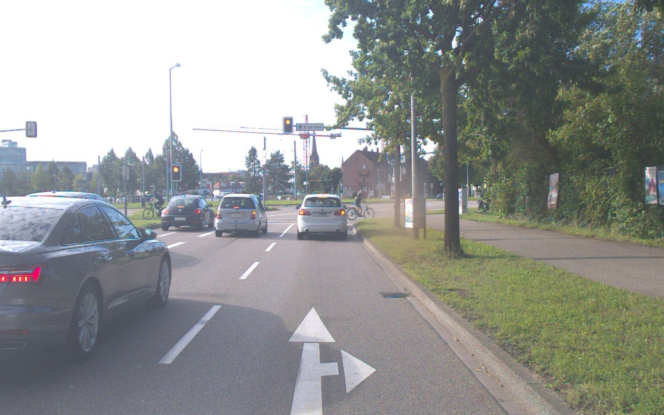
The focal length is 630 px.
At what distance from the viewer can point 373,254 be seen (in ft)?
55.7

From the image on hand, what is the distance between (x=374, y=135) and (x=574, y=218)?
7.58 m

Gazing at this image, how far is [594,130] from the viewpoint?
56.3 feet

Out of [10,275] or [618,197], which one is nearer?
[10,275]

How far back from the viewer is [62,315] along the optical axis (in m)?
4.93

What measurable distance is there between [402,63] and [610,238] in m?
7.03

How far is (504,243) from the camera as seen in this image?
674 inches

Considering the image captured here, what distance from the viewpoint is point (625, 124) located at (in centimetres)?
1613

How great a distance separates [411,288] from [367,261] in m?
4.63

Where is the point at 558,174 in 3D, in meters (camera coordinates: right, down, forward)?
(7.80, -1.10, 21.62)

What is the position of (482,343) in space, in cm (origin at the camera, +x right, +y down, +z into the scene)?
(148, 127, 620)

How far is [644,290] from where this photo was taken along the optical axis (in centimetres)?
917

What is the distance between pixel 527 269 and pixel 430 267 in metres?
1.82

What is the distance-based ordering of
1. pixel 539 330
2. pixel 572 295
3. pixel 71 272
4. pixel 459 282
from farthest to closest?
pixel 459 282, pixel 572 295, pixel 539 330, pixel 71 272

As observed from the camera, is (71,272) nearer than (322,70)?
Yes

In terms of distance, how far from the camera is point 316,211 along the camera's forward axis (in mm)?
21916

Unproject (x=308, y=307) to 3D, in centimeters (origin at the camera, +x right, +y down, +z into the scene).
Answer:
(-33, 134, 889)

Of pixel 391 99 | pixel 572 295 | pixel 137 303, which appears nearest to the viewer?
pixel 137 303

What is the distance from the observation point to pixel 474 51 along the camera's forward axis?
13.4m

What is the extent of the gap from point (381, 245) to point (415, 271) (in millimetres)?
5877

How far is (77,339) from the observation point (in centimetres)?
563

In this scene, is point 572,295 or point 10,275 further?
point 572,295

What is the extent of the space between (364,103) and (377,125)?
0.94m
